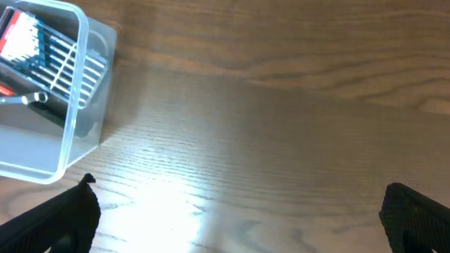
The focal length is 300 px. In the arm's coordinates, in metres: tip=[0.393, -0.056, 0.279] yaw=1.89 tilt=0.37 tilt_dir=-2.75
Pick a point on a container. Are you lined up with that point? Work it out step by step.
Container: pixel (6, 142)
Where the gripper would land: (244, 112)
Gap right in the image ≈ -0.323 m
Gap up in the image ≈ -0.046 m
Image right, in the arm's axes = (cos(yaw), sin(yaw)) = (cos(1.89), sin(1.89)) = (-0.314, 0.949)
Image up, in the arm's axes = (-sin(yaw), cos(yaw)) = (-0.949, -0.314)
Move = gap right · image right + gap up · image up = -0.323 · (-0.314, 0.949) + (-0.046) · (-0.949, -0.314) = (0.145, -0.292) m
New position = tip + move = (0.393, -0.056) + (0.145, -0.292) = (0.538, -0.348) m
Distance to move = √(0.145² + (-0.292)²) = 0.326 m
Lined up (within 0.02 m)? 0.326 ≥ 0.02, so no
